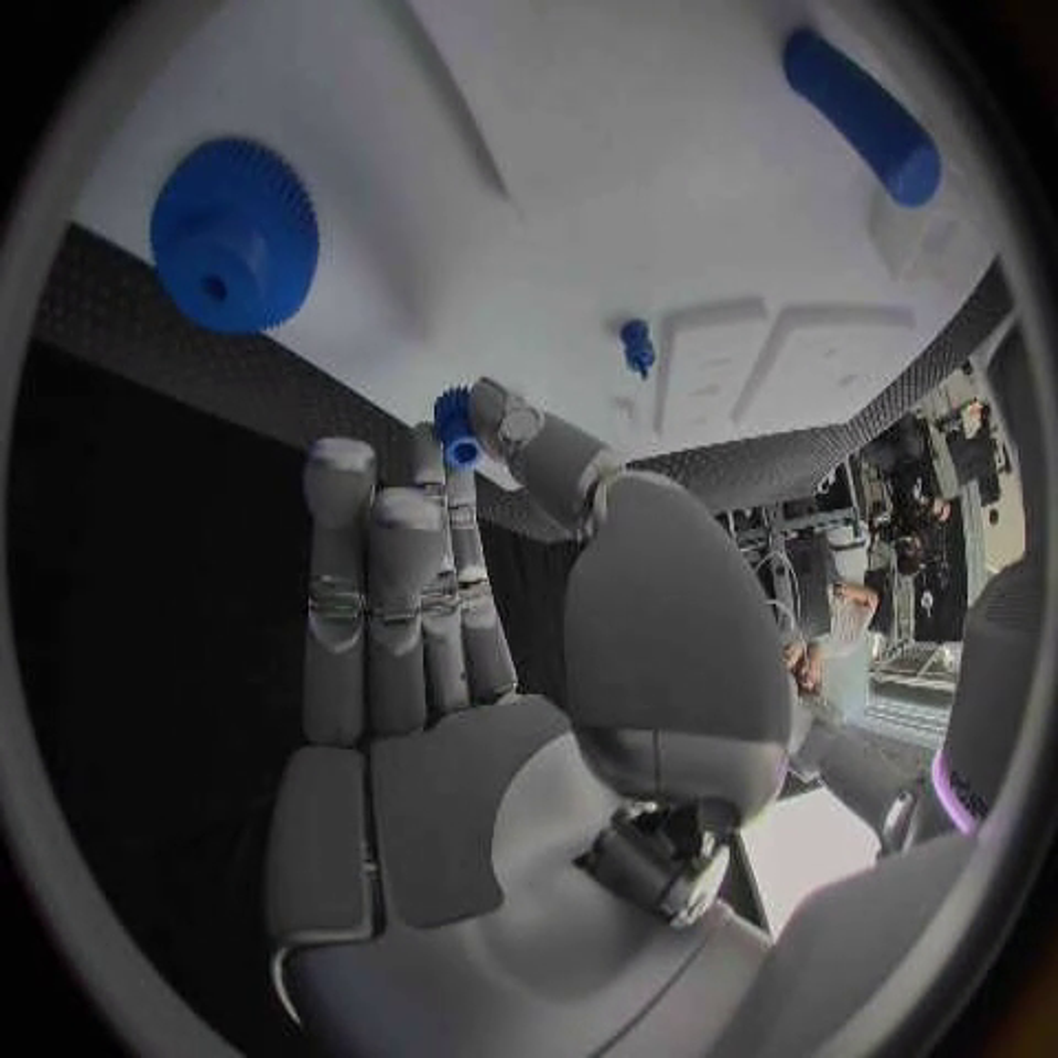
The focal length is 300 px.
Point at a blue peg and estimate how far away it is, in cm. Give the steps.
Pixel: (635, 344)
Edges: (631, 321), (646, 378)
Apparent size = sqrt((646 - 631)^2 + (378 - 321)^2) = 59 px
True size: about 2.3 cm
Depth = focal length * true size / apparent size = 300 * 2.3 / 59 = 11.7 cm
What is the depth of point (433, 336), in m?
0.122
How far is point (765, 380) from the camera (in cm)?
14.6
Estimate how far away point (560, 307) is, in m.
0.113
